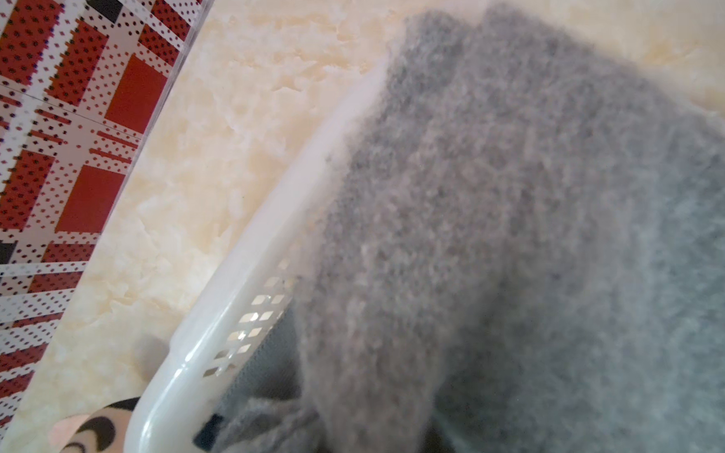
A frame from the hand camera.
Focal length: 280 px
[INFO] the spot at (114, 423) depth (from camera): 18.9 cm.
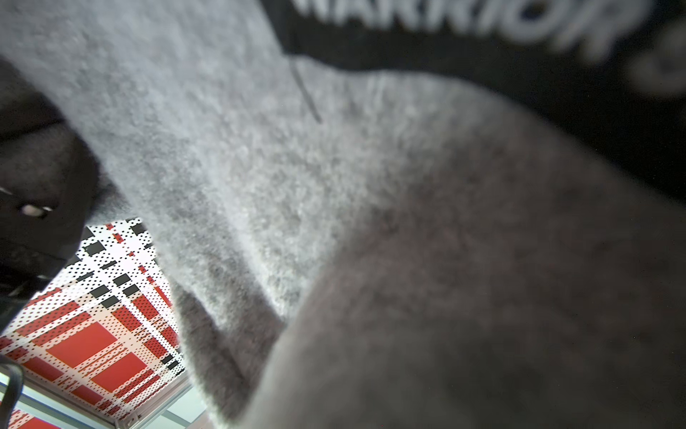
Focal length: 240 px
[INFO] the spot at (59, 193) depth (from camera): 10.7 cm.
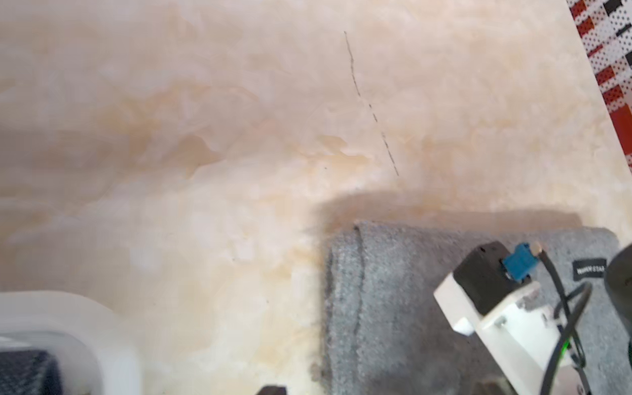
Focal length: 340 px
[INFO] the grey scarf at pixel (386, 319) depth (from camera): 24.9 cm.
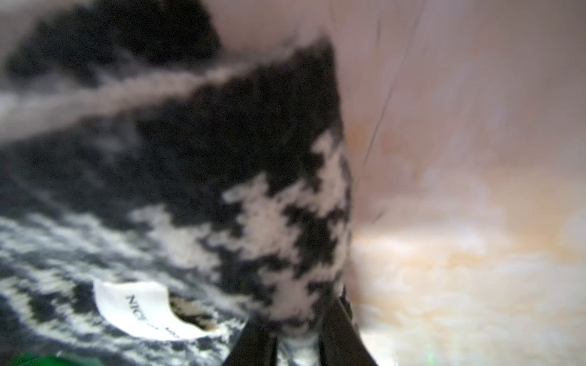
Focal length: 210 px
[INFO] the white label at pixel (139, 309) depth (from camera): 8.7 cm.
